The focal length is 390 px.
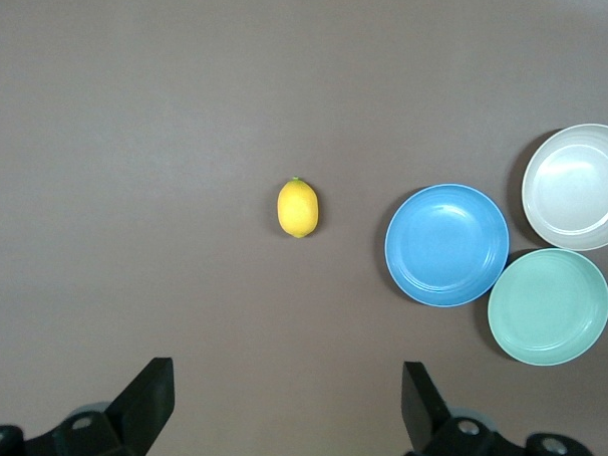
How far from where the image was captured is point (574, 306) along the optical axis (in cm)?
62.6

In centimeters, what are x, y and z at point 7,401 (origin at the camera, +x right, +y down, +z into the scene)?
(-52.7, 30.8, 69.5)

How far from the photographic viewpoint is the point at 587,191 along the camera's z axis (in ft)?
1.999

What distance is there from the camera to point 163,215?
0.647m

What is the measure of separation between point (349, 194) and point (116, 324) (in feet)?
1.497

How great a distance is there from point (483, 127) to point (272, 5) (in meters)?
0.381

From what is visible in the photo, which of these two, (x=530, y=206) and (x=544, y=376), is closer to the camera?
(x=530, y=206)

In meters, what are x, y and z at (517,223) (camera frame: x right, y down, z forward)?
(0.351, -0.007, 0.629)

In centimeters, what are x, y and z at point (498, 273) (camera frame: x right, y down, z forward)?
(31.0, 7.3, 61.0)

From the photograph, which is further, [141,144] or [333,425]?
[333,425]

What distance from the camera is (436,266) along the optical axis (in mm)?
633

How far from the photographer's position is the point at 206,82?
0.619 m

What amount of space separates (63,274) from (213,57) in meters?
0.439

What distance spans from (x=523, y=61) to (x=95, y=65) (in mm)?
674

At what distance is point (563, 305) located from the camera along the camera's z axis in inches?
24.69

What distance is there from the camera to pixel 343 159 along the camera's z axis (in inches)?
24.70

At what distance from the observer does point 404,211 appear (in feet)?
2.032

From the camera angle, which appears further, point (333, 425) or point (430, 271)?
point (333, 425)

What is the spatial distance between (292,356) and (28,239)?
0.487 meters

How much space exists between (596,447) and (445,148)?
59.5cm

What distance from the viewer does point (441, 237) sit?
628 mm
